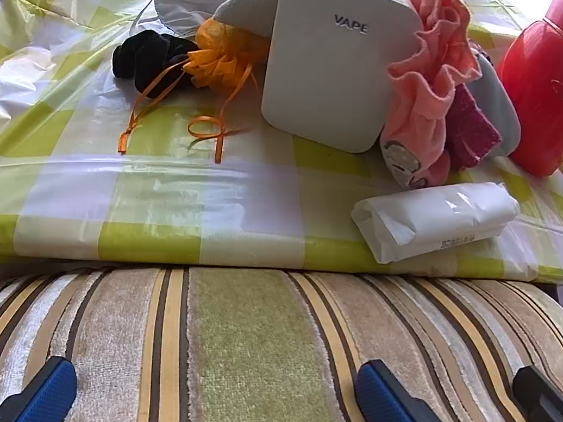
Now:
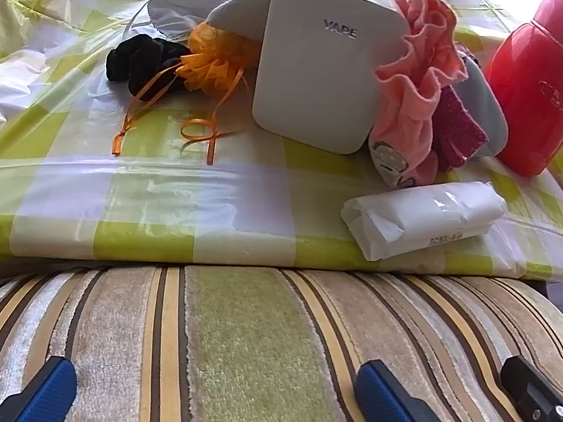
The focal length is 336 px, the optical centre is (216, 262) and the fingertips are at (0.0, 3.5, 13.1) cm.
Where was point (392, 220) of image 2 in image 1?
[403, 222]
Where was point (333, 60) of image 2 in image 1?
[343, 56]
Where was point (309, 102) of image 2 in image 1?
[319, 99]
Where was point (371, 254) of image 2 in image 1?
[382, 257]
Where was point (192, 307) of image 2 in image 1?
[194, 309]
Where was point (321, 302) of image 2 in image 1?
[327, 305]
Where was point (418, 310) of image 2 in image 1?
[426, 315]
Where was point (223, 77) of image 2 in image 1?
[231, 74]
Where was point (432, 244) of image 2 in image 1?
[444, 247]
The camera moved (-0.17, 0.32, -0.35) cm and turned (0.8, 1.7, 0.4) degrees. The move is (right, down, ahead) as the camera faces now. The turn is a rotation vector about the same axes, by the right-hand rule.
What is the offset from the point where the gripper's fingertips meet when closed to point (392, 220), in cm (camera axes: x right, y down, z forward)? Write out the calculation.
Same point in image 1: (403, 222)
Lens distortion: too large to triangulate
Depth by eye ≈ 15.4 cm
Right of the camera ≈ 9.0 cm
Down from the camera ≈ -2.2 cm
From the fingertips = (right, down, depth) - fingertips = (9.0, -2.2, 15.4) - (0.0, 3.5, 13.1) = (9.0, -5.7, 2.3) cm
Between the fingers? no
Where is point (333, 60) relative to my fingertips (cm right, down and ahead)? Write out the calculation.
Same point in image 1: (343, 56)
Lens distortion: too large to triangulate
Depth by eye ≈ 15.4 cm
Right of the camera ≈ 6.6 cm
Down from the camera ≈ -11.3 cm
From the fingertips = (right, down, depth) - fingertips = (6.6, -11.3, 15.4) - (0.0, 3.5, 13.1) = (6.6, -14.8, 2.3) cm
Between the fingers? no
